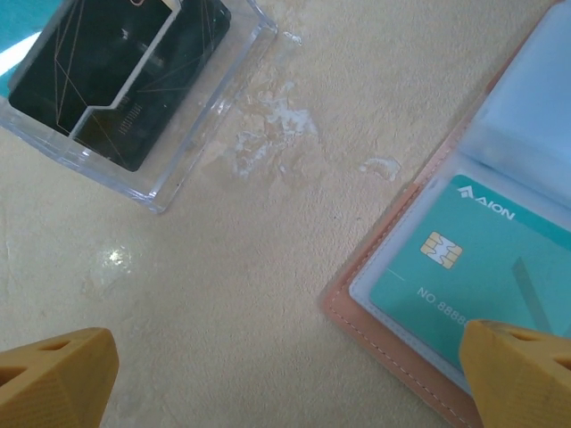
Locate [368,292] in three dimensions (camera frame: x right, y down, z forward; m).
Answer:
(0.030, 0.028, 0.121)

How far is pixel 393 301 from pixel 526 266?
0.04 m

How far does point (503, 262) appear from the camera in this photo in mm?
109

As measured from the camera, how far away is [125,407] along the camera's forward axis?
0.14m

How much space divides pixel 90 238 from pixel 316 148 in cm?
11.9

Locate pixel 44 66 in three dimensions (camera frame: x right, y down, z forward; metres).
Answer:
(-0.089, -0.055, 0.129)

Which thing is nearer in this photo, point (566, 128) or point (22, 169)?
point (566, 128)

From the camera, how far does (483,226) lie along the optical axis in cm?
11.3

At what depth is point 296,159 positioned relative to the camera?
148 millimetres

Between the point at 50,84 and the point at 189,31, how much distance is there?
0.06 metres

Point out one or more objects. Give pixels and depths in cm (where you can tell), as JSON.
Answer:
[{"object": "clear stand", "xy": [192, 147]}, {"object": "card holder", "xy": [366, 324], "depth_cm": 12.4}]

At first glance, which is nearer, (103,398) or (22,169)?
(103,398)

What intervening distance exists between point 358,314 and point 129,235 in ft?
0.36

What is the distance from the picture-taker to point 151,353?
5.79 inches

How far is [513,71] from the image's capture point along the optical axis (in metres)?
0.12

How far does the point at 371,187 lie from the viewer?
136 millimetres

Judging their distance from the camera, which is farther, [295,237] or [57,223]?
[57,223]

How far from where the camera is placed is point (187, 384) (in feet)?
0.46
